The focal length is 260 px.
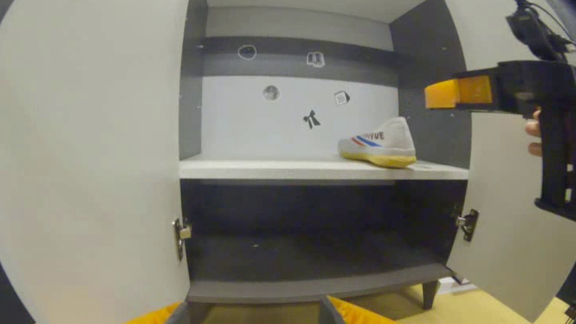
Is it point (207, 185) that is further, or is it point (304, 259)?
point (207, 185)

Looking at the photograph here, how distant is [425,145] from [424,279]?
0.301m

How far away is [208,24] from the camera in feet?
1.667

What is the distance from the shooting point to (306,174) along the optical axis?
30.0 centimetres

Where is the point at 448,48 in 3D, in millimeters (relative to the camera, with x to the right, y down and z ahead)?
(320, -253, 383)

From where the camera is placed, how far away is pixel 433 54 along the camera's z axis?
0.436 m

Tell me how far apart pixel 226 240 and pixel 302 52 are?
498mm

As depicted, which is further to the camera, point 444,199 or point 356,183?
point 356,183

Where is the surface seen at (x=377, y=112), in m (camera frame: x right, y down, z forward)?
(0.221, -0.137, 0.595)

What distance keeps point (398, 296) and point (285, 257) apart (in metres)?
0.267

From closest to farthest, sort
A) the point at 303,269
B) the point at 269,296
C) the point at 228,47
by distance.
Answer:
1. the point at 269,296
2. the point at 303,269
3. the point at 228,47

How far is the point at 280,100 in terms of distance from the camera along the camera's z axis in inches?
21.77

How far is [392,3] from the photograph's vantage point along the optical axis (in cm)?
47.9

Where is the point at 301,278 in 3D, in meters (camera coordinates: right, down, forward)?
(0.024, 0.193, 0.342)

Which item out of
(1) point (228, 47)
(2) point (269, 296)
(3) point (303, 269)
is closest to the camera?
(2) point (269, 296)

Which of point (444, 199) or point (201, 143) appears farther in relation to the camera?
point (201, 143)

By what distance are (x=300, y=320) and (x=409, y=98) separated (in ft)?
1.880

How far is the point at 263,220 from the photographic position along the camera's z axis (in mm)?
557

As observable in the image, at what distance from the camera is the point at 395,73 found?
0.590 meters

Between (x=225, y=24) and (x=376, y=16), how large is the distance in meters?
0.390

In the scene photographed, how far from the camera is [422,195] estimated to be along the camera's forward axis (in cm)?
48.5

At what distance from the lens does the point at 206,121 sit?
530 mm

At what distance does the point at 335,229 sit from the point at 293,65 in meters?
0.431
